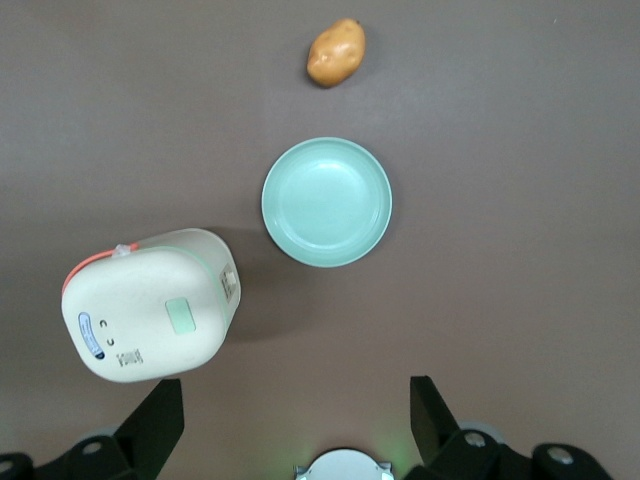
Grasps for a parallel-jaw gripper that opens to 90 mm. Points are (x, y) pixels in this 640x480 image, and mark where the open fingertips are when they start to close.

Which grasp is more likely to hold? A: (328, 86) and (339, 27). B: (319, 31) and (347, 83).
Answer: B

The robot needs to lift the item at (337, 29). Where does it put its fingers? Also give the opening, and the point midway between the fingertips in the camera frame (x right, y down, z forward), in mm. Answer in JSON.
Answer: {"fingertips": [[319, 27], [353, 82]], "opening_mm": 87, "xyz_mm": [18, -262, 542]}

